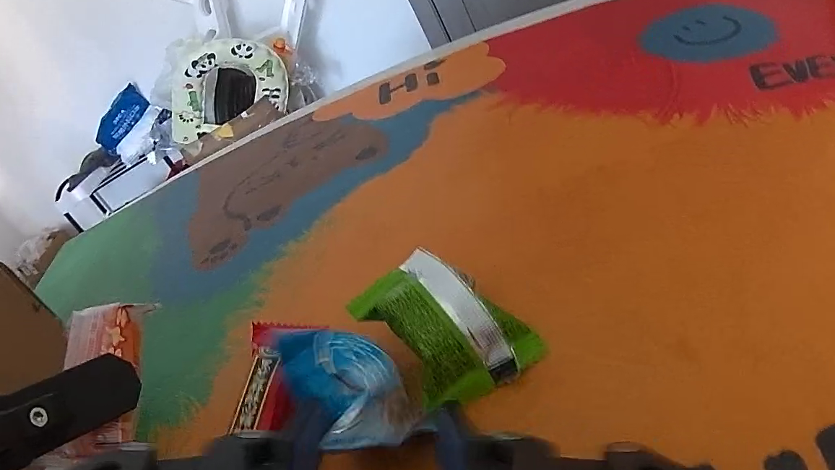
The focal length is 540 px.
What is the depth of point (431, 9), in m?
1.614
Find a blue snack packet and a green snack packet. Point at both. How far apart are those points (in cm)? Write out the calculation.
Blue snack packet: pixel (349, 384), depth ≈ 14.4 cm
Green snack packet: pixel (443, 326), depth ≈ 16.7 cm
Difference in the image plane ≈ 3.1 cm
Depth difference = 16.7 − 14.4 = 2.3 cm
Total distance = √(difference in the image plane² + depth difference²) = √(3.1² + 2.3²) = 3.9 cm
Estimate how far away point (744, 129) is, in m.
0.196
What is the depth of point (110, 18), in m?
1.607
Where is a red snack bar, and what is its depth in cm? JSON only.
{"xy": [263, 384], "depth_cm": 19.4}
